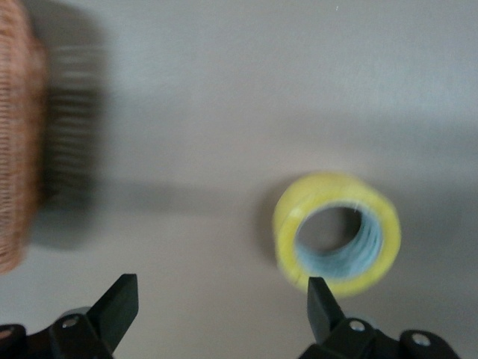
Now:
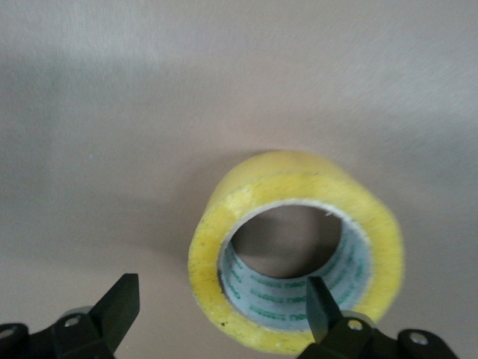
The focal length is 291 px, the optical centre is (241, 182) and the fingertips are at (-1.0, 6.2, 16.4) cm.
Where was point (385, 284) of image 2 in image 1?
[389, 249]
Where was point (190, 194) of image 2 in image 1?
[265, 207]
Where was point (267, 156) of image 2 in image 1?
[312, 176]
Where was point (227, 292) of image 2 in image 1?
[299, 266]
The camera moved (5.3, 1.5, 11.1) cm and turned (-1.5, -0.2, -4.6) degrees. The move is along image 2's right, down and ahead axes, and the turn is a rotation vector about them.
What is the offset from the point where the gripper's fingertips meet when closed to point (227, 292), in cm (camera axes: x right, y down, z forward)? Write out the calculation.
Same point in image 1: (299, 266)
Lens distortion: small
Corrected for the turn = (299, 266) rotated by (1.5, 0.2, 4.6) degrees = (293, 262)
Shift in x = 293 - 227 = 66 px
Pixels from centre = 293 - 241 = 52 px
Depth = (focal length * move right - pixels from centre * move ahead) / shift = (291 * 5.3 - 52 * 11.1) / 66 = (1542.3 - 577.2) / 66 = 965.1 / 66 = 14.6 cm
Right of the camera = (x - centre x) * depth / focal length = (227 - 241) * 14.6 / 291 = -0.7 cm
Down from the camera = (y - centre y) * depth / focal length = (292 - 182) * 14.6 / 291 = 5.5 cm
Offset = (right, down, depth) - fingertips = (-0.7, 5.5, 14.6) - (-1.0, 6.2, 16.4) = (0.3, -0.7, -1.8) cm
Between the fingers? yes
